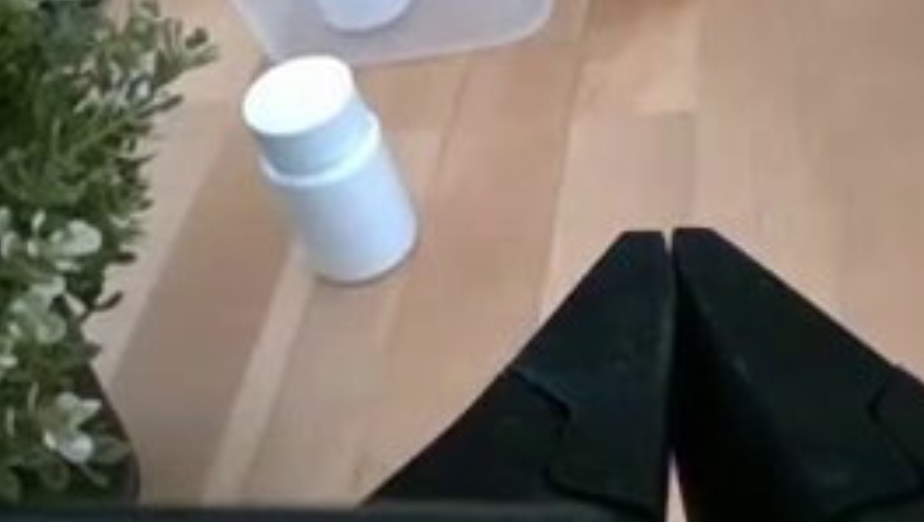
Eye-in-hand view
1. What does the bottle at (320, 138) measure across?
0.035m
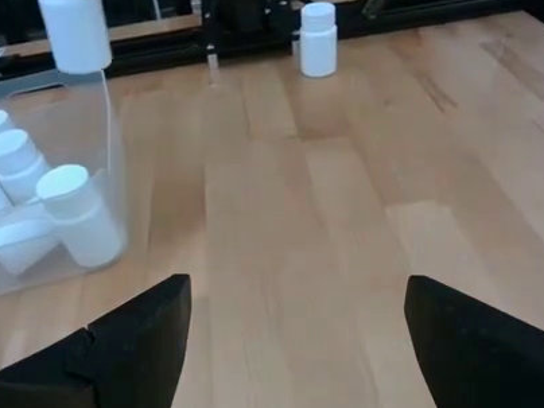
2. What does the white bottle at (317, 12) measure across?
0.039m
